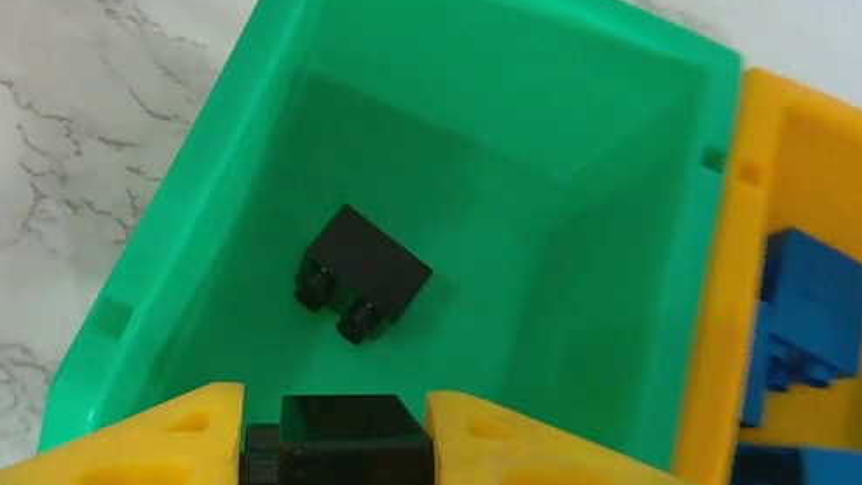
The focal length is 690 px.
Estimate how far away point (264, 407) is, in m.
0.203
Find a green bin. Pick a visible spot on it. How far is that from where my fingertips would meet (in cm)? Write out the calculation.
Where the fingertips would meet: pixel (339, 428), depth ≈ 9.5 cm
Green bin: pixel (527, 126), depth ≈ 22.2 cm
Ahead = object depth − fingertip depth = 22.2 − 9.5 = 12.7 cm
Right of the fingertips ≈ 6.2 cm
Down from the fingertips ≈ -5.9 cm
Total distance = √(ahead² + right² + down²) = √(12.7² + 6.2² + (-5.9)²) = 15.3 cm
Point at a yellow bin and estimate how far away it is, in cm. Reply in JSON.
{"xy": [810, 166], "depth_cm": 19.0}
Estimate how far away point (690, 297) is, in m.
0.153
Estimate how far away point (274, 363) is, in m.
0.207
